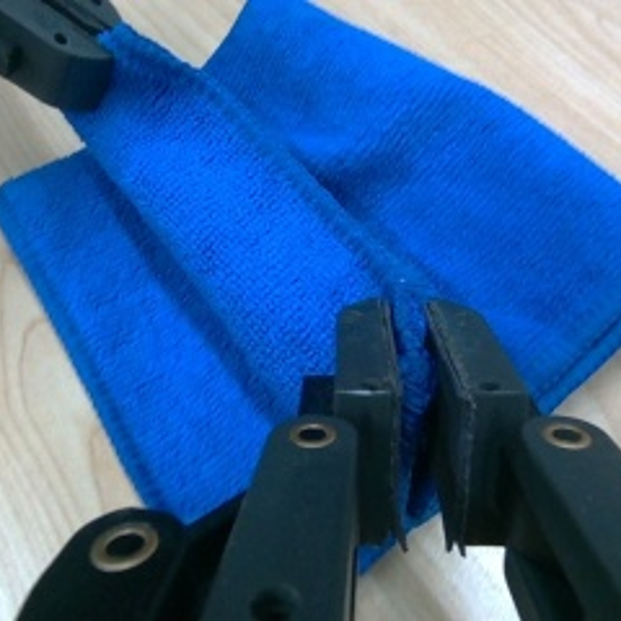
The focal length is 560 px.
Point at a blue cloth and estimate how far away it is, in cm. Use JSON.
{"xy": [306, 177], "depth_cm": 11.9}
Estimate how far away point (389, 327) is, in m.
0.09
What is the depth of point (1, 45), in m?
0.13
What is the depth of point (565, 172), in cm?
14.3
